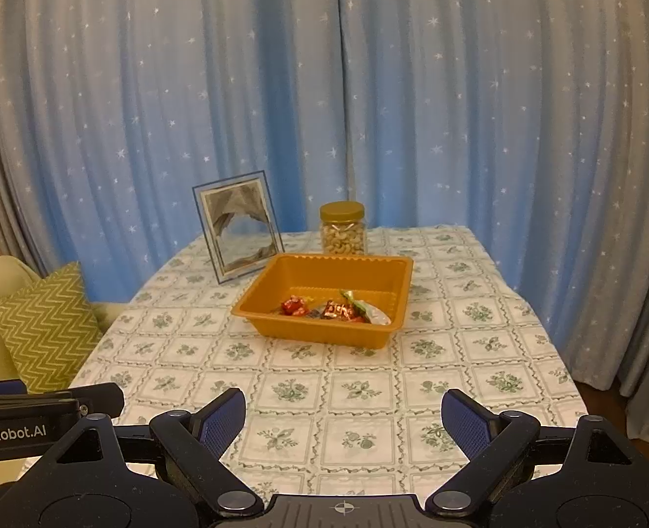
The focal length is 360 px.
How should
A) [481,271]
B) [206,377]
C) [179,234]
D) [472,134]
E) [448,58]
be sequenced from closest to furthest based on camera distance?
[206,377]
[481,271]
[448,58]
[472,134]
[179,234]

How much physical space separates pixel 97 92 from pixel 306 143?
2.403ft

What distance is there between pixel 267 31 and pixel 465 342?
3.071 ft

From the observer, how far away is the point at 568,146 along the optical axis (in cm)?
84.1

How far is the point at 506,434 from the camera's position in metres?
0.073

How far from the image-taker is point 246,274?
32.43 inches

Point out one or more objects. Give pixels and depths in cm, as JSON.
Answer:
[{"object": "orange tray", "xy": [374, 266], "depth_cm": 68.5}]

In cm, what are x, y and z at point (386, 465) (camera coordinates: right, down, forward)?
(6.8, 22.3, 36.2)

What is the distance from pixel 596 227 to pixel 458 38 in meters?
0.785

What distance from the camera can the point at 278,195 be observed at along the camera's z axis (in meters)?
1.096

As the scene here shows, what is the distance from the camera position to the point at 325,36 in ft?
2.699

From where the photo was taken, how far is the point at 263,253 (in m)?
0.837

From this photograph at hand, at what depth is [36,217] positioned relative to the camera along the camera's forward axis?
1.129 meters

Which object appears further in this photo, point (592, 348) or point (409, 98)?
point (592, 348)

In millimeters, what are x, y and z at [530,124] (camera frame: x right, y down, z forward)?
(595, -432, 913)

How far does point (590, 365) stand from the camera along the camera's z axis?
48.45 inches

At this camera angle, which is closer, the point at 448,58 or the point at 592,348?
the point at 448,58

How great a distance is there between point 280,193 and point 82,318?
0.770 meters
